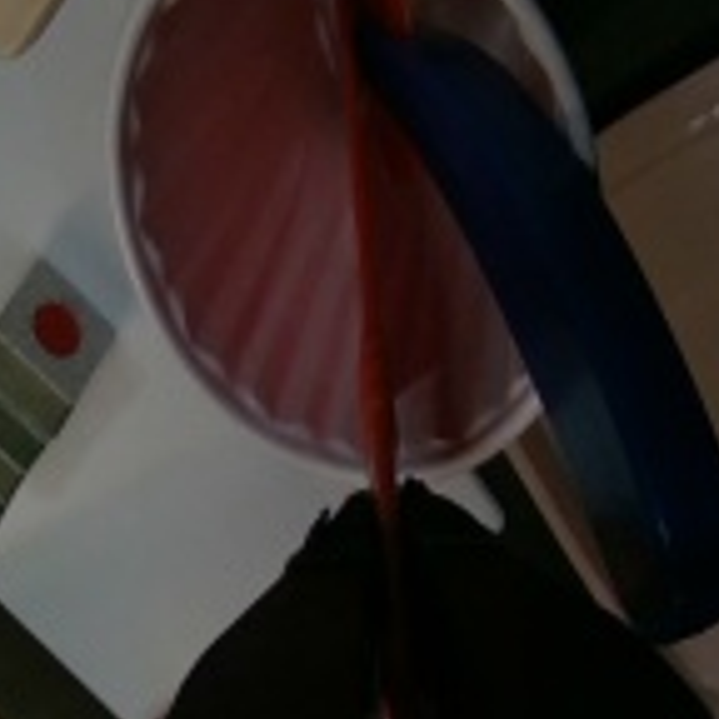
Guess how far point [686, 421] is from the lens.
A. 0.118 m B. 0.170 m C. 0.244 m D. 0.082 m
A. 0.118 m
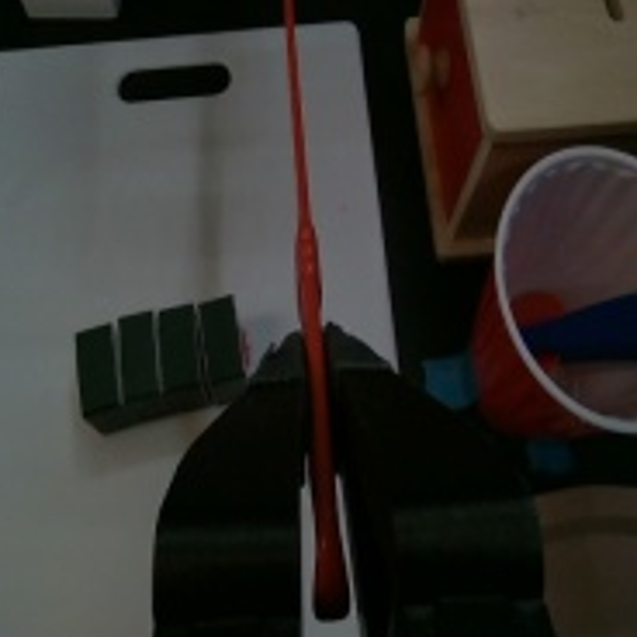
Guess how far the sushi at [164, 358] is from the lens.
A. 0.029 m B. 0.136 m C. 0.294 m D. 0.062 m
C. 0.294 m
